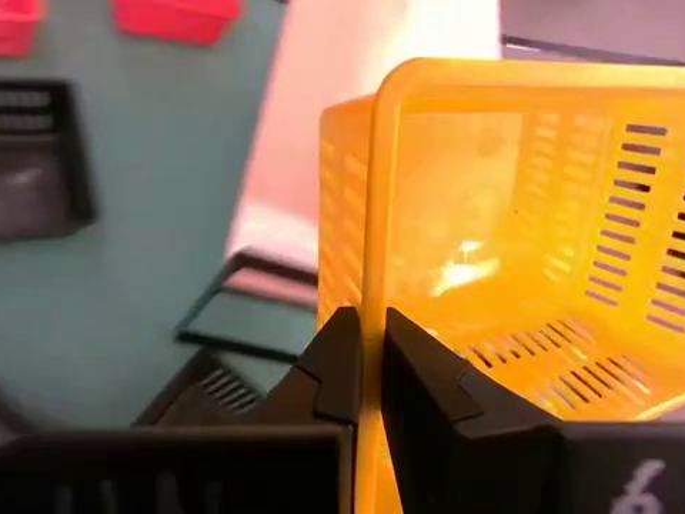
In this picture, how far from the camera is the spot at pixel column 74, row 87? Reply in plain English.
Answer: 386 mm, roughly.
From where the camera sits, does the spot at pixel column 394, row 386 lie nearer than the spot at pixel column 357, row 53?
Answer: yes
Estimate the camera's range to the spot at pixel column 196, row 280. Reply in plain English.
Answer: The spot at pixel column 196, row 280 sits about 378 mm away.
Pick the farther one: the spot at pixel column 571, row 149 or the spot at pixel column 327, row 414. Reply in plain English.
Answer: The more distant is the spot at pixel column 571, row 149.
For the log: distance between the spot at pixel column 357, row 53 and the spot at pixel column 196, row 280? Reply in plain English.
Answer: ~218 mm
